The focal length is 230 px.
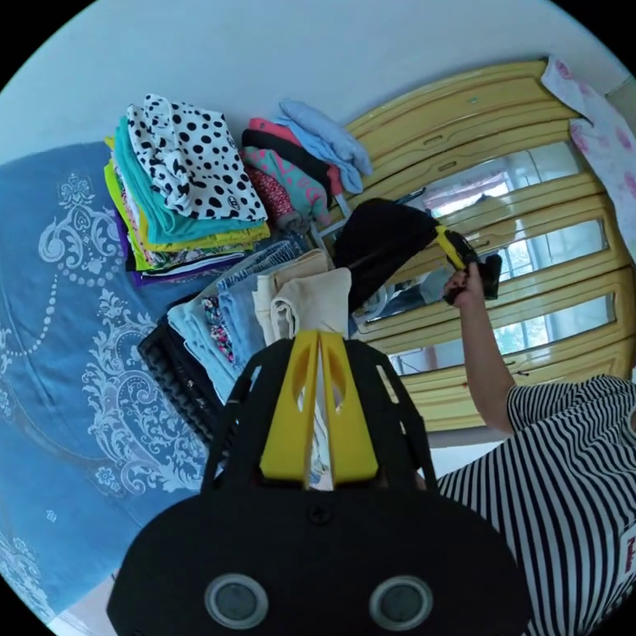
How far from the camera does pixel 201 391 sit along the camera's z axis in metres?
0.544

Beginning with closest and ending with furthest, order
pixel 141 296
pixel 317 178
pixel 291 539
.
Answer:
pixel 291 539 < pixel 141 296 < pixel 317 178

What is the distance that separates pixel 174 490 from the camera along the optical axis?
1.631 ft

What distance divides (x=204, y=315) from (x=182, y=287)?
18.66 inches

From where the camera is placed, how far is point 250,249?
859 mm

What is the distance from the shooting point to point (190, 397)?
56.0 cm

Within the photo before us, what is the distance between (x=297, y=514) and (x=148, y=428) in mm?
745

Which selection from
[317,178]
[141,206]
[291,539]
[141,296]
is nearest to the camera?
[291,539]

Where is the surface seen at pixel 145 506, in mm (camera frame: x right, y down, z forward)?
(-506, 527, 396)

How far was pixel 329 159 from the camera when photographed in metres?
0.957

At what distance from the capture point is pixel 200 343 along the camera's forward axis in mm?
397

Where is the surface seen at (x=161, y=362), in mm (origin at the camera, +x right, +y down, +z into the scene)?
(-430, 112, 533)

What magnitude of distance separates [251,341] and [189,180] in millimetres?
453

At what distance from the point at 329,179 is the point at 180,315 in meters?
1.019

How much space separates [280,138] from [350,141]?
1.096 feet

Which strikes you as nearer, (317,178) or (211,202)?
(211,202)

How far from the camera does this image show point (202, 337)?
15.34 inches

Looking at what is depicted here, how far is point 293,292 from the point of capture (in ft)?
0.998

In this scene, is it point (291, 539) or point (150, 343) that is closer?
point (291, 539)

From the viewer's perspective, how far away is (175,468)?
1.749 ft

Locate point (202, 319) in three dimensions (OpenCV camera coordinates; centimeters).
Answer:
(-21.0, -0.1, 38.4)

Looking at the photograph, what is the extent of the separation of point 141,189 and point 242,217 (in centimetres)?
30.1

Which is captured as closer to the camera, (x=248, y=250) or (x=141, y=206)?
(x=141, y=206)
